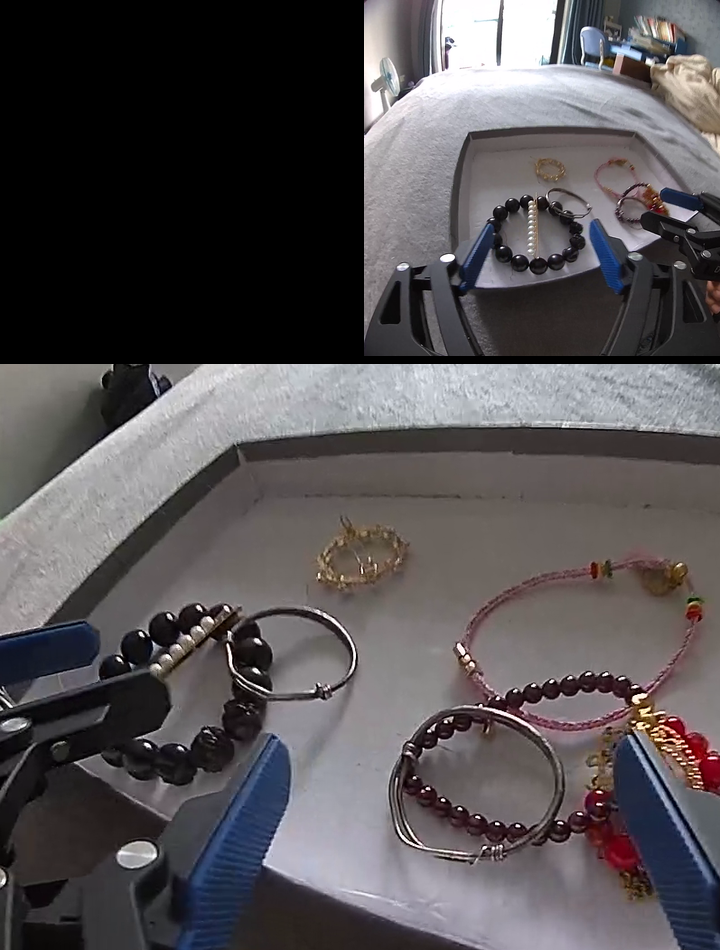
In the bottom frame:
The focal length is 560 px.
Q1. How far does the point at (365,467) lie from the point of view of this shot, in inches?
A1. 10.2 in.

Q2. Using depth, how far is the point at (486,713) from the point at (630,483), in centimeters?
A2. 11.9 cm.

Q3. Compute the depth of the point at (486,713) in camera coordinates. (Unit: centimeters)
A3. 15.7 cm.

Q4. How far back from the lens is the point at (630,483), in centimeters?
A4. 19.6 cm.

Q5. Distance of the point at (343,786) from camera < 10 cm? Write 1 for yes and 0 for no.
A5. 0

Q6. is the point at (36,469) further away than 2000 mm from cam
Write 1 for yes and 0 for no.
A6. 0

